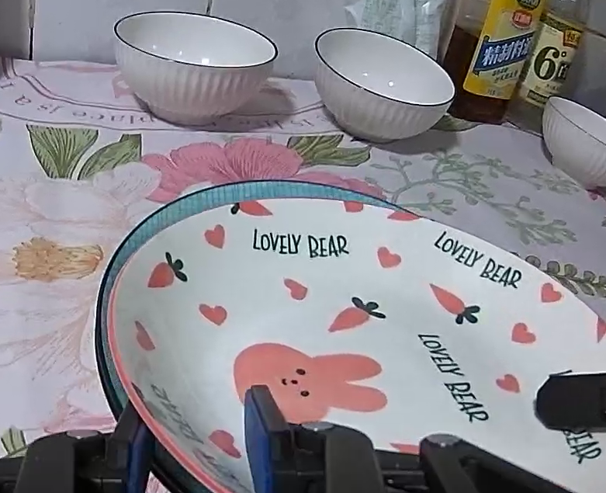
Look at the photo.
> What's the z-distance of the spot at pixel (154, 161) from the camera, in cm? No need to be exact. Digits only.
36
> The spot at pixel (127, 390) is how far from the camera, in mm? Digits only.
135
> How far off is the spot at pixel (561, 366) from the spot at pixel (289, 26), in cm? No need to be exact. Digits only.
40
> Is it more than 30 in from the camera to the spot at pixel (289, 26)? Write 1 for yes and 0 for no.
0
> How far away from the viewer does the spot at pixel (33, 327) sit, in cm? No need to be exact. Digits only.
23
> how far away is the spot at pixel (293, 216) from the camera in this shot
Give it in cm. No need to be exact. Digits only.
26
